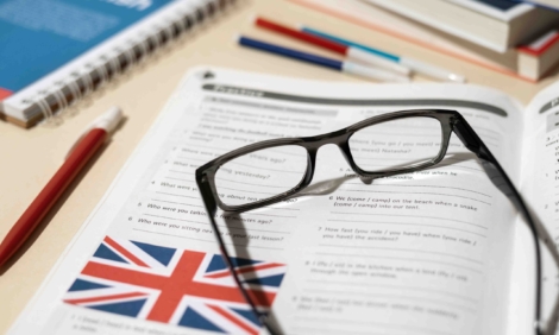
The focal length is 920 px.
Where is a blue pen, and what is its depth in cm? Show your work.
Pixel: (324, 61)
Edges: (239, 40), (408, 81)
Apparent span = √((408 − 239)² + (81 − 40)²) = 174 px
Actual span ≈ 13.0 cm
Depth = focal length × actual span ÷ apparent span = 920 × 13.0 ÷ 174 = 68.7 cm
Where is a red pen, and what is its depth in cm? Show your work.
Pixel: (334, 46)
Edges: (256, 20), (409, 73)
Apparent span = √((409 − 256)² + (73 − 20)²) = 162 px
Actual span ≈ 12.5 cm
Depth = focal length × actual span ÷ apparent span = 920 × 12.5 ÷ 162 = 71.0 cm
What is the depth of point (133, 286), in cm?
52.4
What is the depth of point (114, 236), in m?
0.554
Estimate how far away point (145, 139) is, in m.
0.628
